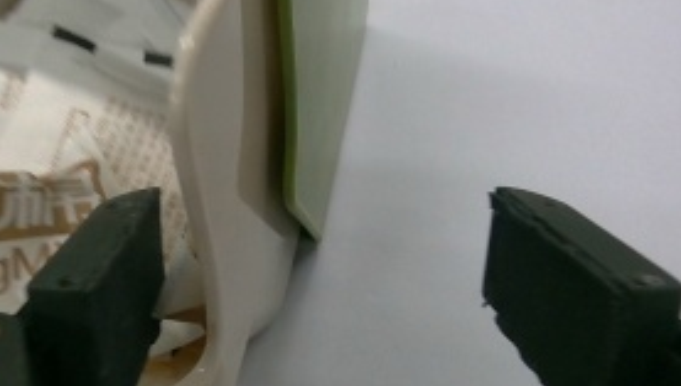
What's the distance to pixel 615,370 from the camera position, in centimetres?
7.1 centimetres.
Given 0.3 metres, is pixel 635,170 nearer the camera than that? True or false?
True.
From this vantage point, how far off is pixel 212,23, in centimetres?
6.3 centimetres.
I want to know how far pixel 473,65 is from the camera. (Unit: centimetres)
23.0 centimetres.
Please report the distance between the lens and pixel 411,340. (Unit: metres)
0.159 metres.
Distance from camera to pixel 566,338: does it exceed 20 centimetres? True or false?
False.
